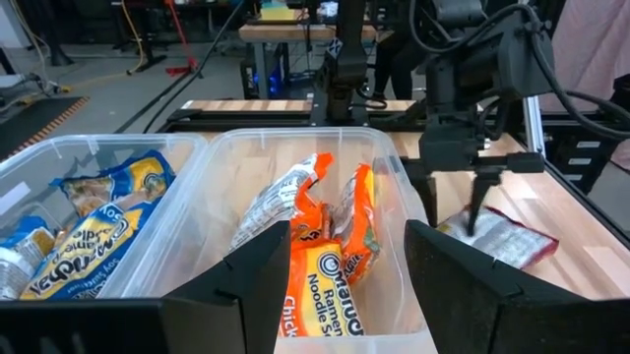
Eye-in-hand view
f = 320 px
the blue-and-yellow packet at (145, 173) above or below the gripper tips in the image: above
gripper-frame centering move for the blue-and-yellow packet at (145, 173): left by 20.8 centimetres / down by 6.1 centimetres
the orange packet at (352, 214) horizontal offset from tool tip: right by 2.3 centimetres
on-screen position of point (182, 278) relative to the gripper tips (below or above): below
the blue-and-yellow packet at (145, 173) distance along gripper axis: 24.3 centimetres
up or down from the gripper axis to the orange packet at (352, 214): down
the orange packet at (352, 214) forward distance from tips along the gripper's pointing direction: 18.5 centimetres
